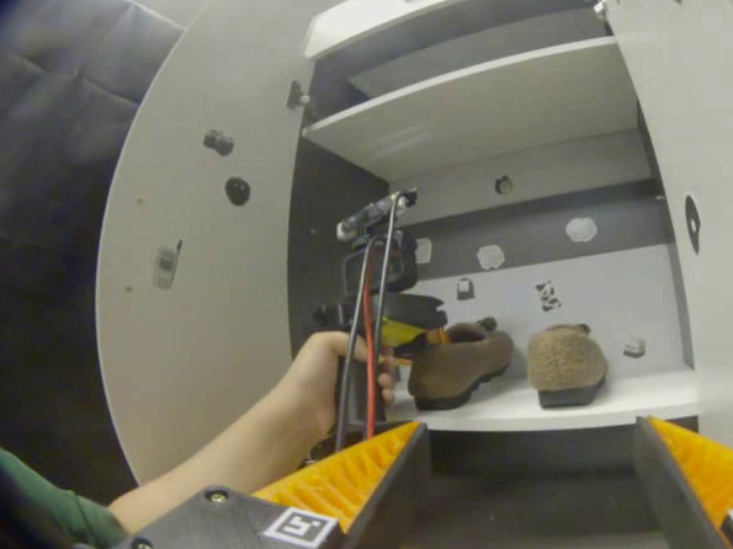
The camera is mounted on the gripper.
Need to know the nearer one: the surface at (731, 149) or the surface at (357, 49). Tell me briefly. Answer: Should be the surface at (731, 149).
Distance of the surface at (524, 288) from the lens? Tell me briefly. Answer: The surface at (524, 288) sits about 60.5 centimetres away.
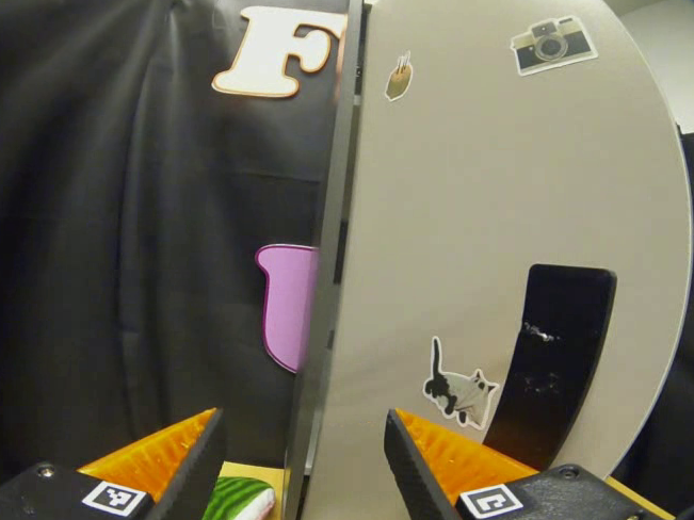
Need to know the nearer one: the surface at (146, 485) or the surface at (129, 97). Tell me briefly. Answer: Should be the surface at (146, 485).
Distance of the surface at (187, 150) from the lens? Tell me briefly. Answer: The surface at (187, 150) sits about 56.6 centimetres away.
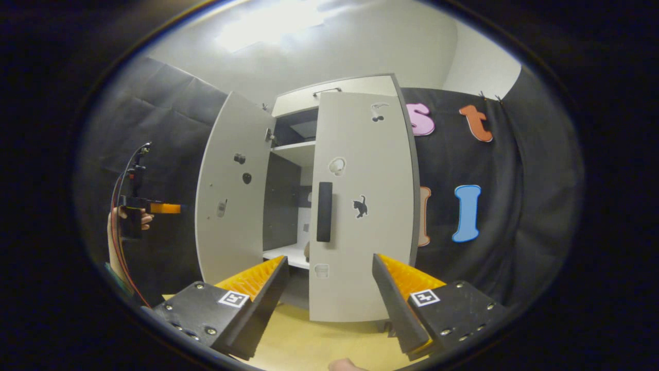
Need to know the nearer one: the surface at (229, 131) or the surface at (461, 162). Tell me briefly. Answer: Should be the surface at (229, 131).
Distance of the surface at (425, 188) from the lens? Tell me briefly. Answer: The surface at (425, 188) sits about 70.8 centimetres away.
